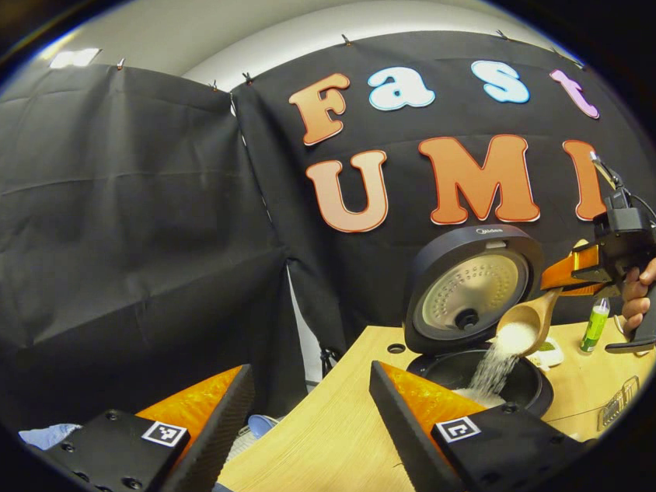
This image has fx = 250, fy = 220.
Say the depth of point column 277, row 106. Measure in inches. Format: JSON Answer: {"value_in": 36.9}
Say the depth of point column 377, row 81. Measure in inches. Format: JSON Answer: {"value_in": 27.9}
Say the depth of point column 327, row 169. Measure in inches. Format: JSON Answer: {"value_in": 34.9}
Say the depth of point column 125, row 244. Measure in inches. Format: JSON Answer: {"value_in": 18.9}
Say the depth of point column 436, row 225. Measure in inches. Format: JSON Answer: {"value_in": 28.3}
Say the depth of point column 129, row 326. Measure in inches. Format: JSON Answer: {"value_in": 17.1}
